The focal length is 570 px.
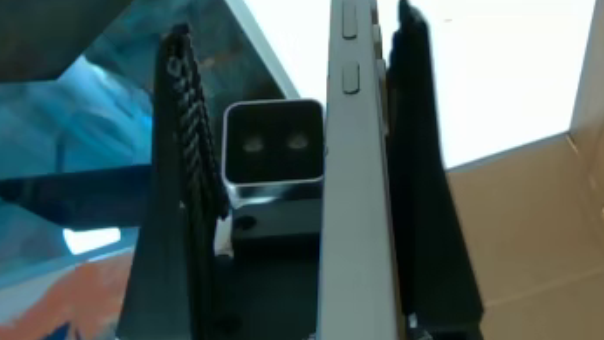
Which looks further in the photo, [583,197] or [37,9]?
[583,197]

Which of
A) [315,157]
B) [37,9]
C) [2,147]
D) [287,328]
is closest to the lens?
[287,328]

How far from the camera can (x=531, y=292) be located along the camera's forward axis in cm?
77.4

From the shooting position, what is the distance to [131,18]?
575mm

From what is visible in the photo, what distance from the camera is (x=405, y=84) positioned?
0.403ft

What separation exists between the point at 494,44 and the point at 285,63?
24.1 centimetres

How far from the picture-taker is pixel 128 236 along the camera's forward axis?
3.280ft

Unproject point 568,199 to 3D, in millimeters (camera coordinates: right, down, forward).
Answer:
(395, 44, 806)

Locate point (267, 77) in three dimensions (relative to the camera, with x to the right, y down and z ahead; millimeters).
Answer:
(-39, -110, 683)

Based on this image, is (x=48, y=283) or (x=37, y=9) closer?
(x=37, y=9)

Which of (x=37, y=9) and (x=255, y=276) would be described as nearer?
(x=255, y=276)

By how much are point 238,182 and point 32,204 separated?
0.762 meters

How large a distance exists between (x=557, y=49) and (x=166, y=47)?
24.91 inches

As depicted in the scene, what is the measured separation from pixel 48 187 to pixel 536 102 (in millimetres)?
701

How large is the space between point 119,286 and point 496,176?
0.647 meters

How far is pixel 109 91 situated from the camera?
2.193 feet

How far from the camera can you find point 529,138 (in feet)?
2.786

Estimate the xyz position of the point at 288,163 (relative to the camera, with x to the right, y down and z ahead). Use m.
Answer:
(-0.004, -0.003, 0.217)

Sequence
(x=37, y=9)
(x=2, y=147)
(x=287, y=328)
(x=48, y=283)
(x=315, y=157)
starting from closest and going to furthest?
(x=287, y=328) → (x=315, y=157) → (x=37, y=9) → (x=2, y=147) → (x=48, y=283)

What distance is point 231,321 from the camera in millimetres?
149

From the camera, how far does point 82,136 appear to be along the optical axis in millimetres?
743

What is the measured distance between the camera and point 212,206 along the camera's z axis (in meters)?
0.170

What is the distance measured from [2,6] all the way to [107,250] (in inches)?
22.06
